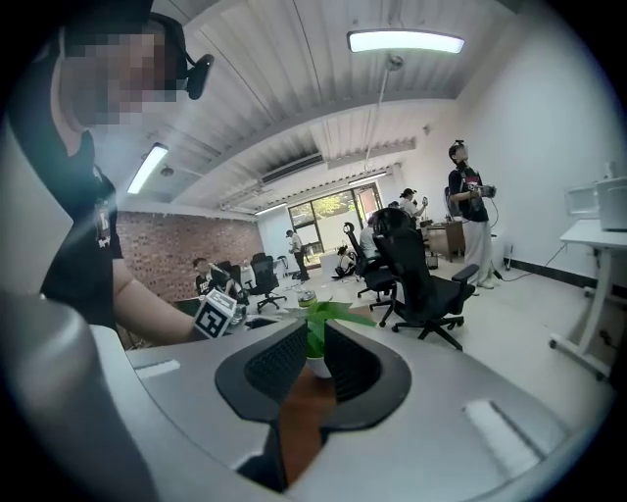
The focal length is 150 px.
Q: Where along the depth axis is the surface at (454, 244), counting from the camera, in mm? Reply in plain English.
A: The surface at (454, 244) has a depth from the camera of 2312 mm.
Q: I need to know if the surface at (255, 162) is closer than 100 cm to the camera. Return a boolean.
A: false
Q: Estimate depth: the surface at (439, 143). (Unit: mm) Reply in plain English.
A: The depth of the surface at (439, 143) is 2082 mm.
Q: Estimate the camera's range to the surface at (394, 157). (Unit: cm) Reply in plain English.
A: Looking through the camera, the surface at (394, 157) is about 369.7 cm away.
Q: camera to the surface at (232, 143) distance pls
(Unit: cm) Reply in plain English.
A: The surface at (232, 143) is at a depth of 191.3 cm.
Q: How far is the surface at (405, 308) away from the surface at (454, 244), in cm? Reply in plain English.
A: The distance from the surface at (405, 308) to the surface at (454, 244) is 257.2 cm.
